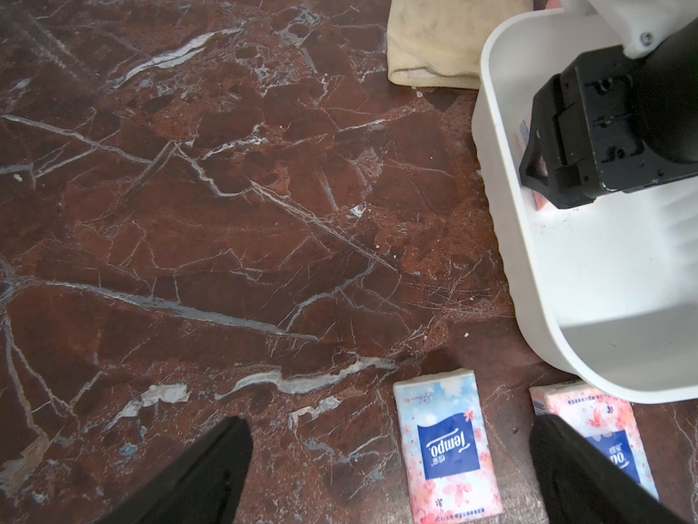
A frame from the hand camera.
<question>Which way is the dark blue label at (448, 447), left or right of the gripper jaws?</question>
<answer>Right</answer>
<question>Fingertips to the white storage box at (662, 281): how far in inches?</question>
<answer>10.0 in</answer>
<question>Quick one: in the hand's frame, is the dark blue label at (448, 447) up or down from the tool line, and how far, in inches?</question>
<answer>Down 3.2 in</answer>
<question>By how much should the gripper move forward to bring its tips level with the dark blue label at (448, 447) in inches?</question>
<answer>1.9 in</answer>
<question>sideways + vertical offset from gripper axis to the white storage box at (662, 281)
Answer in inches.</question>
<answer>Right 8.4 in, down 1.1 in</answer>
